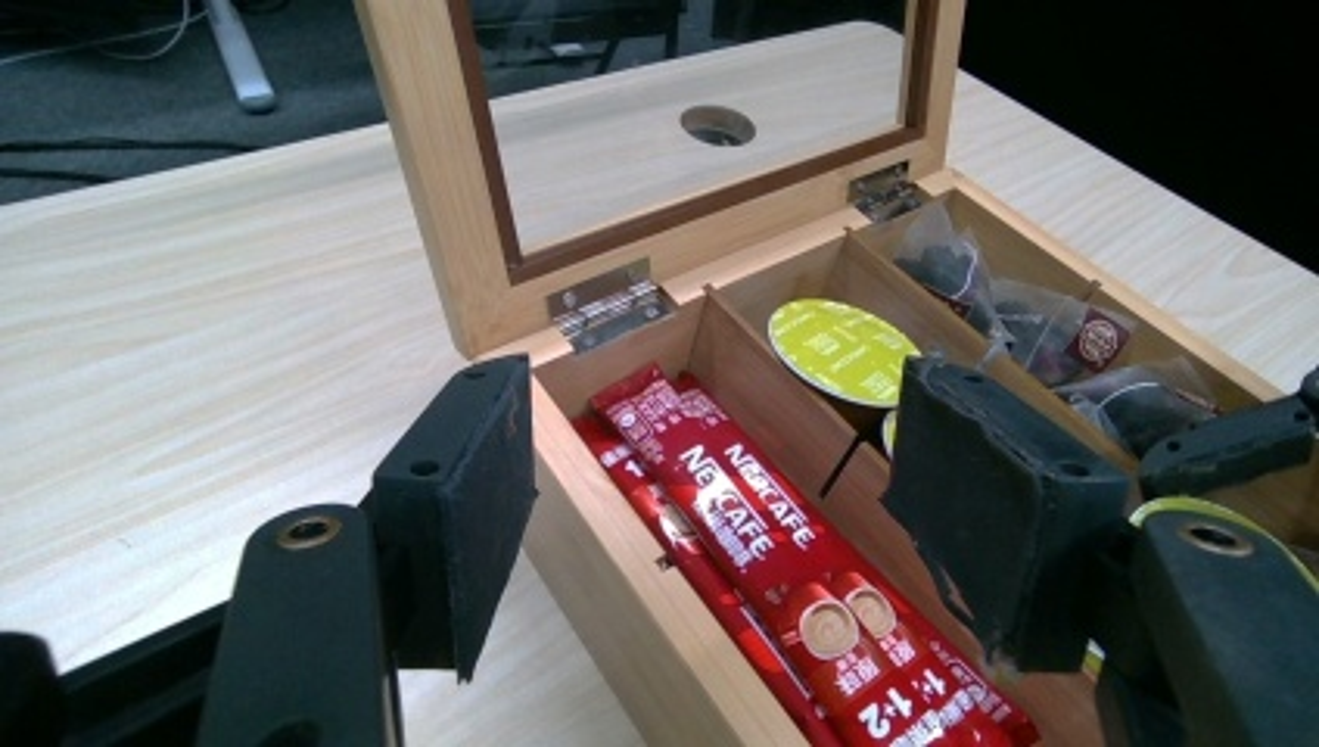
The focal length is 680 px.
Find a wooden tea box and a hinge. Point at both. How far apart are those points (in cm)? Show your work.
Wooden tea box: pixel (651, 191), depth ≈ 22.1 cm
Hinge: pixel (617, 303), depth ≈ 21.5 cm
Gap across the image ≈ 3.9 cm
Depth gap = 22.1 - 21.5 = 0.6 cm
Straight-line distance = sqrt(gap across the image^2 + depth gap^2) = sqrt(3.9^2 + 0.6^2) = 3.9 cm
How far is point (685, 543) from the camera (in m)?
0.194
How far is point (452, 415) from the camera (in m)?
0.085
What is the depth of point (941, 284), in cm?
25.3
